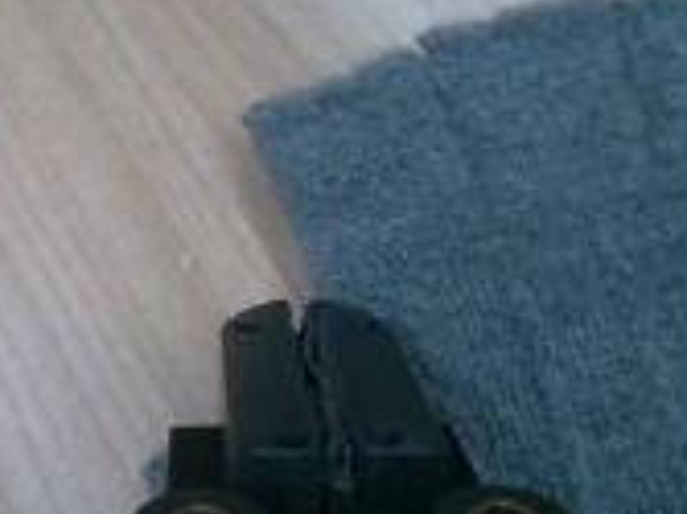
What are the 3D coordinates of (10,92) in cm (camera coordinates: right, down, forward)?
(-4.8, -2.4, 12.6)

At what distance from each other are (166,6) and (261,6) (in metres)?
0.014

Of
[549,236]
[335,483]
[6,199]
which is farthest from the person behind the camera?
[6,199]

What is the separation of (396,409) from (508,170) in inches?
1.29

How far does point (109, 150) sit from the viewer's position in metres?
0.124

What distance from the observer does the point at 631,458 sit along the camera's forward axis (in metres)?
0.095

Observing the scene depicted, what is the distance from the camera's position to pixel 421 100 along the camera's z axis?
10.1 centimetres

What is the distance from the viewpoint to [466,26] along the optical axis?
12.2 centimetres

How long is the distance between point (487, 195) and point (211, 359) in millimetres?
43

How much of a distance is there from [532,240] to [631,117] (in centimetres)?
1.7

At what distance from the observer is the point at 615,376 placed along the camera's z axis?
0.097 m

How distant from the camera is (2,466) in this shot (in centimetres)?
11.4

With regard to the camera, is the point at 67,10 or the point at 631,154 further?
the point at 67,10

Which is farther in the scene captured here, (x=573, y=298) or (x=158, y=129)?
(x=158, y=129)

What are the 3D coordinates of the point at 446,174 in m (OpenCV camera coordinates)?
(0.011, -0.009, 0.100)

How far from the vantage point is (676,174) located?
10.1 centimetres

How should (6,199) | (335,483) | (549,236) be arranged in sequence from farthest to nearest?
(6,199) > (549,236) > (335,483)

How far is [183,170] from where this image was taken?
0.406 feet

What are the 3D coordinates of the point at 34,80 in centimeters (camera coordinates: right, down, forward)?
(-4.5, -2.6, 12.7)

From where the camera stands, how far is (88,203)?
12.3 centimetres

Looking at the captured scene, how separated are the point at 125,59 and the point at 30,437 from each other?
0.181 ft

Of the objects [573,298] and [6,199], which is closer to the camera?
[573,298]
